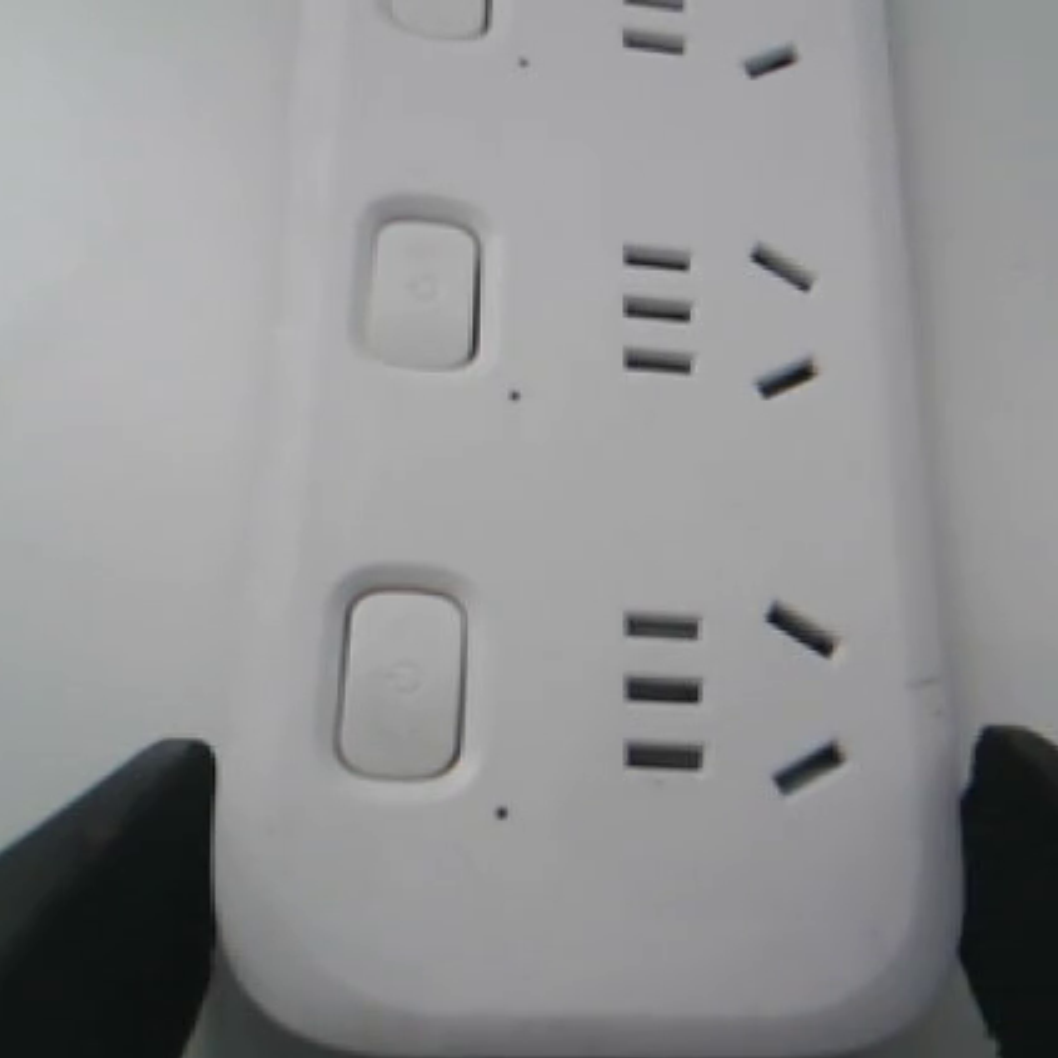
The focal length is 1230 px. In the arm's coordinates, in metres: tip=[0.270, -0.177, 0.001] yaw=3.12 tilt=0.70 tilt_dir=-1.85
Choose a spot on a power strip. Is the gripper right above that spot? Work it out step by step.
Power strip: at (584, 501)
Spot straight below the gripper: (595, 872)
Offset right in the image ≈ -0.003 m
Offset up in the image ≈ 0.036 m
Image right, in the arm's axes = (cos(yaw), sin(yaw)) = (cos(3.12), sin(3.12)) = (-1.000, 0.022)
Image up, in the arm's axes = (-sin(yaw), cos(yaw)) = (-0.022, -1.000)
Move = offset right × image right + offset up × image up = -0.003 × (-1.000, 0.022) + 0.036 × (-0.022, -1.000) = (0.002, -0.036) m
New position = tip + move = (0.270, -0.177) + (0.002, -0.036) = (0.272, -0.213) m
Length of the move = √(0.002² + (-0.036)²) = 0.036 m
Lined up (within 0.02 m)? 0.036 ≥ 0.02, so no
